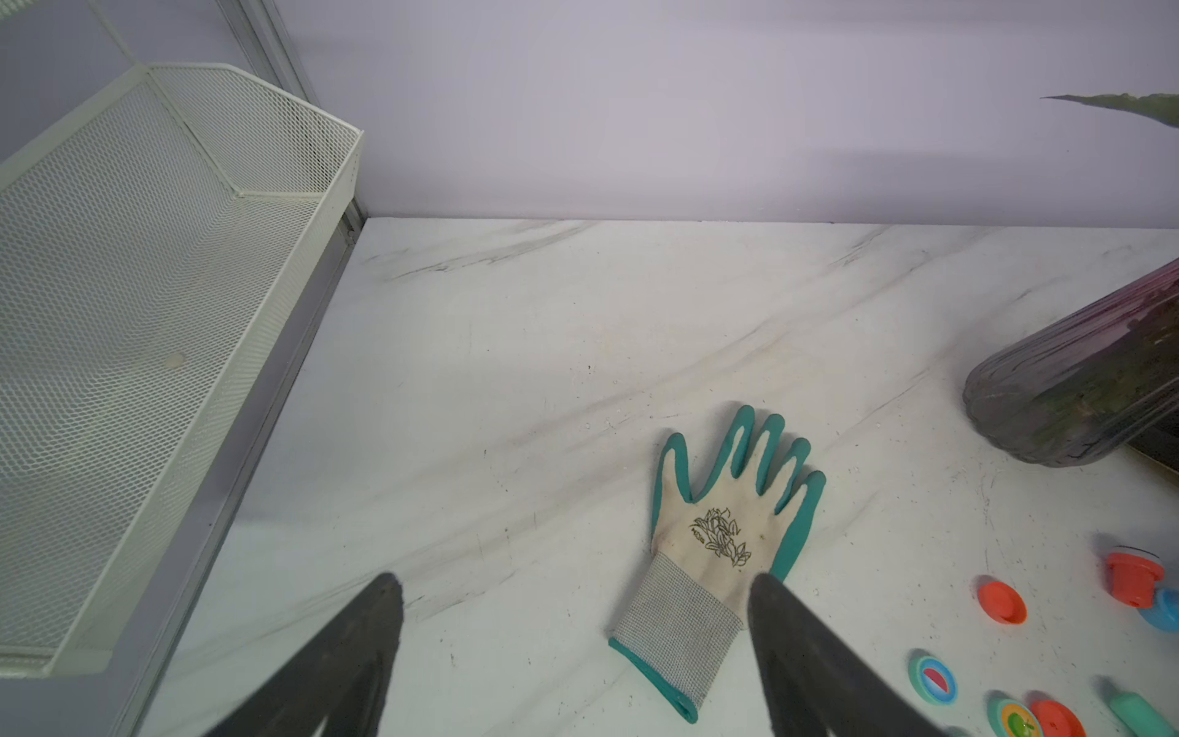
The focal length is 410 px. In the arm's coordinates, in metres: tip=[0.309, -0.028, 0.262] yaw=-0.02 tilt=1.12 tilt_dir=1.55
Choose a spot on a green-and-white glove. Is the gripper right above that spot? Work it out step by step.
Green-and-white glove: pixel (734, 533)
Spot straight below the gripper: (579, 665)
Offset right in the image ≈ 0.123 m
Offset up in the image ≈ 0.079 m
Image right, in the arm's axes = (cos(yaw), sin(yaw)) = (cos(-0.02), sin(-0.02)) = (1.000, -0.020)
Image up, in the arm's axes = (-sin(yaw), cos(yaw)) = (0.020, 1.000)
Move = offset right × image right + offset up × image up = 0.123 × (1.000, -0.020) + 0.079 × (0.020, 1.000) = (0.125, 0.077) m
Goal = tip + move = (0.309, -0.028) + (0.125, 0.077) = (0.434, 0.049) m
Distance to move = √(0.125² + 0.077²) = 0.147 m
Lined up (within 0.02 m)? 0.147 ≥ 0.02, so no
